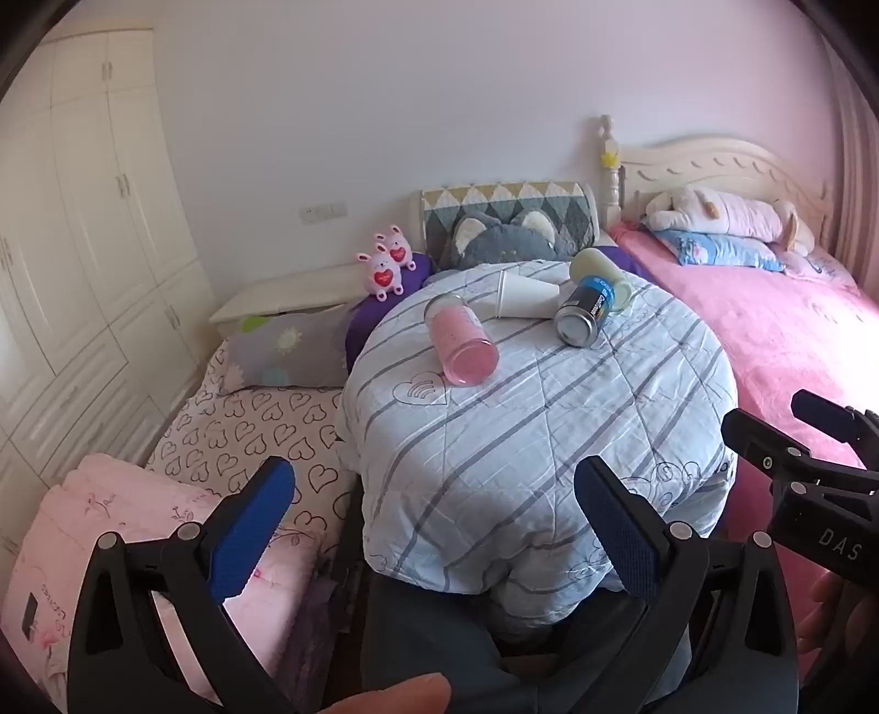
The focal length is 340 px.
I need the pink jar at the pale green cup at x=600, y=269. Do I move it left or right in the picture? Right.
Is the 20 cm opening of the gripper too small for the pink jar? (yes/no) No.
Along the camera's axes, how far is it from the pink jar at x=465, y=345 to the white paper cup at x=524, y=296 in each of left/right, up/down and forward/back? Right 9.9 cm, up 7.7 cm, forward 10.2 cm.
